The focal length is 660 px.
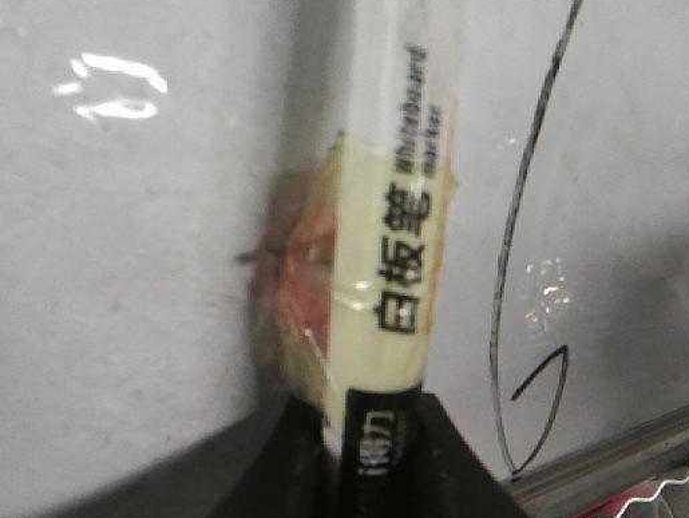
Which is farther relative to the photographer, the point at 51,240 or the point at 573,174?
the point at 573,174

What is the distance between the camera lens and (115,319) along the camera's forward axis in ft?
0.331

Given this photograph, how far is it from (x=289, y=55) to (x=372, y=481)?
0.232 ft

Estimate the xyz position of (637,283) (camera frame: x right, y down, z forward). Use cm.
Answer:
(8.0, 0.7, 17.9)

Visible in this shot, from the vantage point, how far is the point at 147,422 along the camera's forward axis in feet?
0.361

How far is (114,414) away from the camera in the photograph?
10.7 cm

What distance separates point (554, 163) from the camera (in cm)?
14.3

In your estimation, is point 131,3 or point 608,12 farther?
point 608,12

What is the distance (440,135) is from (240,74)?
0.101ft

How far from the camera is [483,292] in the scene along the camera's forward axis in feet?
0.480

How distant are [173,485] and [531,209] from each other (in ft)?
0.300

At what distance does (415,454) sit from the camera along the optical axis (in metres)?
0.093

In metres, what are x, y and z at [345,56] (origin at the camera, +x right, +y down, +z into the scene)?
(0.000, -0.031, 0.101)

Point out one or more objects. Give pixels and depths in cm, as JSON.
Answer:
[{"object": "marker", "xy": [398, 226], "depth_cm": 10.1}]

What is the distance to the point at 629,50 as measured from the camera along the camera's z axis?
14.1 centimetres

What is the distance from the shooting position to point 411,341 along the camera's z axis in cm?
10.7

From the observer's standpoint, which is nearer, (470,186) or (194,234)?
(194,234)

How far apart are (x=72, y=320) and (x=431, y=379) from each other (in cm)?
7.9
